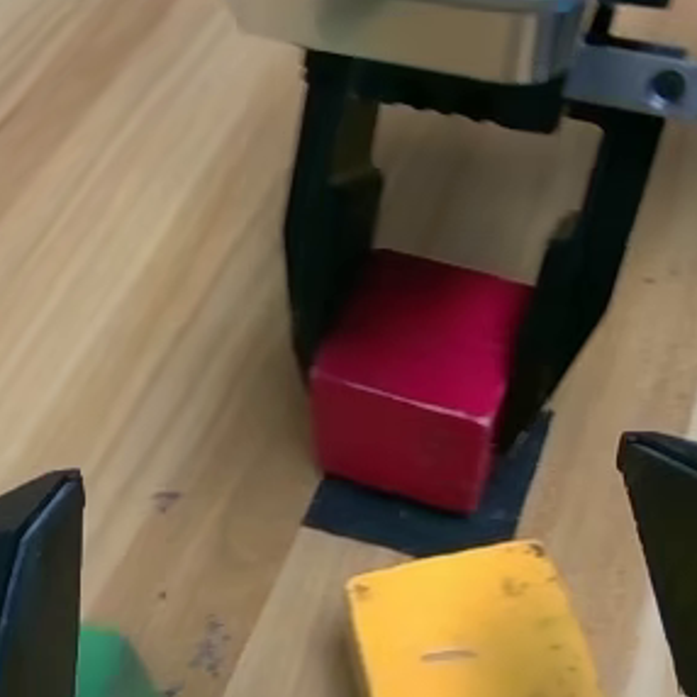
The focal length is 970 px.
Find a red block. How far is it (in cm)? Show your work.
Location: (417, 354)
Endpoints: (383, 488), (439, 263)
Size in pixels = sqrt((439 - 383)**2 + (488 - 263)**2) = 232 px
Real size ~ 5.4 cm
Depth = focal length * real size / size in pixels = 970 * 5.4 / 232 = 22.6 cm
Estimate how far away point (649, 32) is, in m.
0.331
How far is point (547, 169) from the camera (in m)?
0.298
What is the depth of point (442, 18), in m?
0.127
